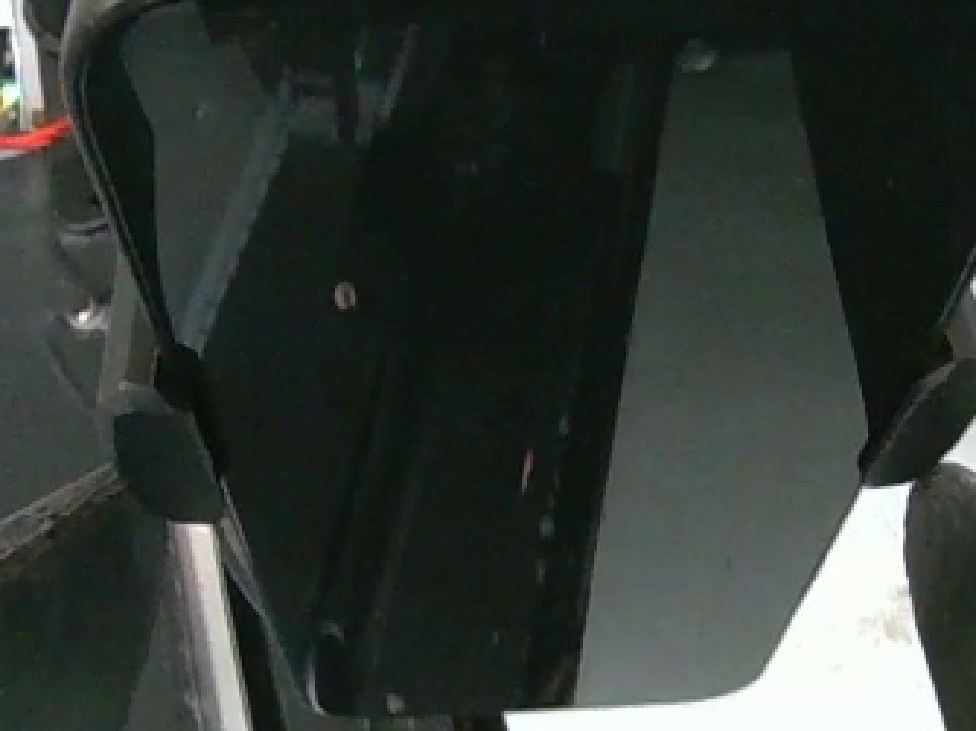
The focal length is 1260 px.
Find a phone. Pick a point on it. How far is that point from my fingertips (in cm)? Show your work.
Where the fingertips would meet: at (528, 494), depth: about 14.9 cm
Phone: at (563, 164), depth: about 9.7 cm
Forward = object depth - fingertip depth = 9.7 - 14.9 = -5.2 cm
Right of the fingertips: about 0.3 cm
Down from the fingertips: about -3.2 cm
Total distance = sqrt(forward^2 + right^2 + down^2) = sqrt((-5.2)^2 + 0.3^2 + (-3.2)^2) = 6.1 cm
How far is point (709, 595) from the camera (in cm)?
15.0
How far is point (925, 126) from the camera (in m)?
0.095
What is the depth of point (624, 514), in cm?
13.5
